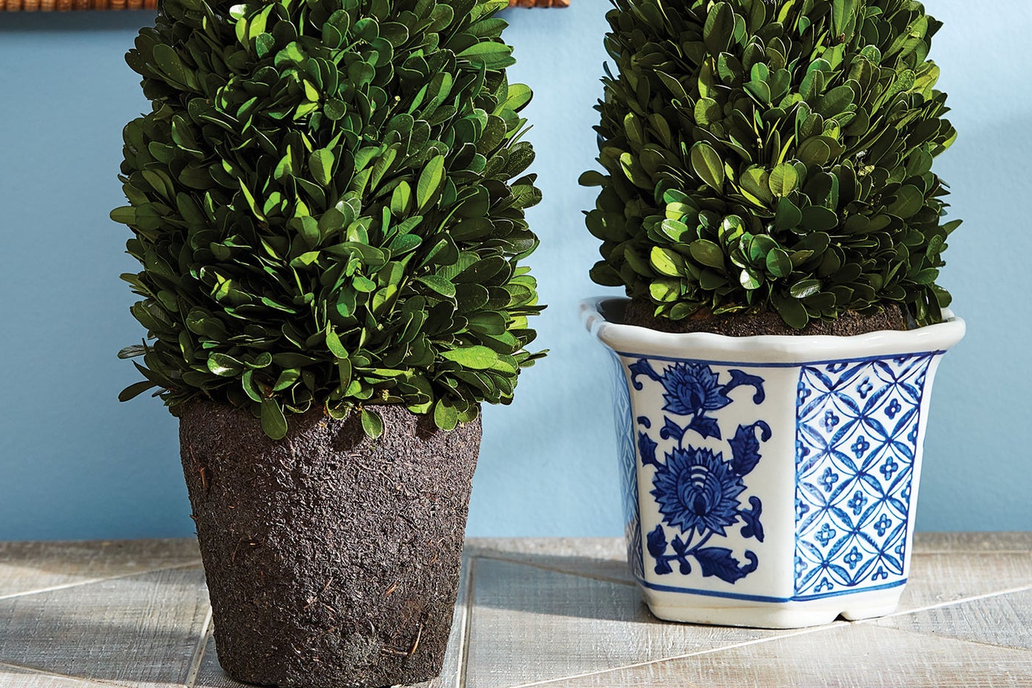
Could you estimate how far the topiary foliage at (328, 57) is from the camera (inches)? ~30.8 inches
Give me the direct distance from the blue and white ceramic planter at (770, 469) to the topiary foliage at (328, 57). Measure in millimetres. ~243 millimetres
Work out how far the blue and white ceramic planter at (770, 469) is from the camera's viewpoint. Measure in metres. ~0.839 metres
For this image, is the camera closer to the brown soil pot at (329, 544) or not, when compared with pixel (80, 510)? yep
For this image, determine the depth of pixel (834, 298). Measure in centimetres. ~83.6 centimetres
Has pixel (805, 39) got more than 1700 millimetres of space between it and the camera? nope
